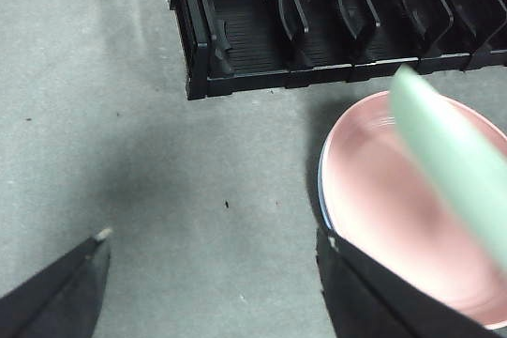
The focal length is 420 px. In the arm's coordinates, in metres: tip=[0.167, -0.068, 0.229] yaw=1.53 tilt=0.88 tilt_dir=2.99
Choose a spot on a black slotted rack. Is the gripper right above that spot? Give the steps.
Black slotted rack: pixel (329, 26)
Where the gripper would land: (177, 325)
Offset right in the picture ≈ 0.136 m
Offset up in the picture ≈ 0.270 m
Picture right, in the arm's axes = (cos(yaw), sin(yaw)) = (cos(1.53), sin(1.53)) = (0.041, 0.999)
Picture up, in the arm's axes = (-sin(yaw), cos(yaw)) = (-0.999, 0.041)
Move = offset right × picture right + offset up × picture up = 0.136 × (0.041, 0.999) + 0.270 × (-0.999, 0.041) = (-0.264, 0.147) m
Goal = tip + move = (0.167, -0.068) + (-0.264, 0.147) = (-0.097, 0.079) m
Length of the move = √((-0.264)² + 0.147²) = 0.302 m
Lined up (within 0.02 m)? 0.302 ≥ 0.02, so no
